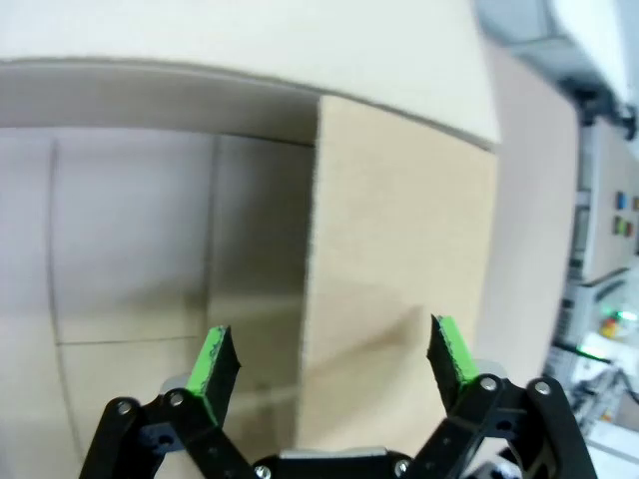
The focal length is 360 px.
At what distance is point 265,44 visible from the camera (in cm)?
10.6

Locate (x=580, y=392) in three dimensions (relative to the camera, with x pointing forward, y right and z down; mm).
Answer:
(1222, 1158, 641)

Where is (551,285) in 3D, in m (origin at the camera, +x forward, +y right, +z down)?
(0.489, 0.365, 0.059)

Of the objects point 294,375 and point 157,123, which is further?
point 294,375

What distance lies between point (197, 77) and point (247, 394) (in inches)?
7.98

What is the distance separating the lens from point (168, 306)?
7.85 inches

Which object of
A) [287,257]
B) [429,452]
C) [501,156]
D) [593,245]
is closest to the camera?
[429,452]

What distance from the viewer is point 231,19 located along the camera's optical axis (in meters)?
0.099

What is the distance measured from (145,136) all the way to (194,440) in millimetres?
159

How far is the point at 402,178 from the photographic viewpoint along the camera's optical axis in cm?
13.7

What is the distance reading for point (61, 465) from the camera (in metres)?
0.167

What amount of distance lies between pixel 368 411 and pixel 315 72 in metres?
0.139

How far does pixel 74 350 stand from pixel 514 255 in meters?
0.450

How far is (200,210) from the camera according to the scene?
0.201 meters

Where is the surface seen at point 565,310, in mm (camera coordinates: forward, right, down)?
(1167, 952, 242)

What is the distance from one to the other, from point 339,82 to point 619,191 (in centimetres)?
168.7

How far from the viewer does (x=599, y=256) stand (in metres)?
1.097

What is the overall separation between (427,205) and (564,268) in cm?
51.6

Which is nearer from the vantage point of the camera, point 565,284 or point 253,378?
point 253,378

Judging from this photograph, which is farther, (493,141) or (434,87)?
(493,141)

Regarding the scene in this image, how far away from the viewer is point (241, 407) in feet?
0.757

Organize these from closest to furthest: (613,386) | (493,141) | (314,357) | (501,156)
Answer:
(314,357) → (493,141) → (501,156) → (613,386)

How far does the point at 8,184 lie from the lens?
0.140m
